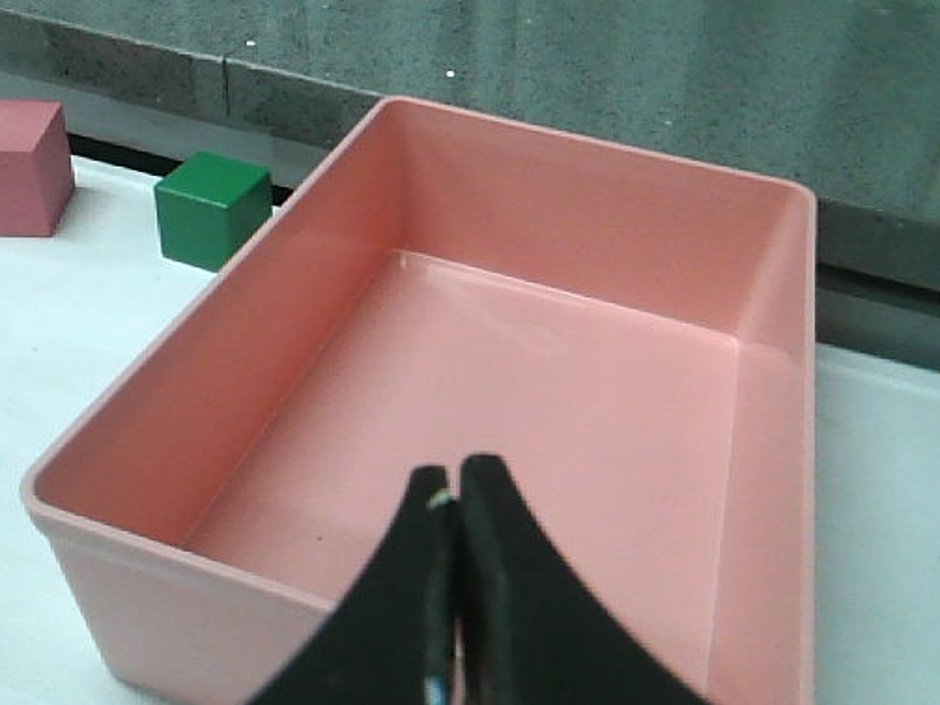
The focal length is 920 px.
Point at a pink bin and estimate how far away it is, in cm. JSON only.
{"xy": [578, 309], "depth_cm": 53.7}
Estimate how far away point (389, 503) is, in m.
0.409
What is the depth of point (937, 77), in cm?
65.0
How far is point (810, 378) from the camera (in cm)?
36.4
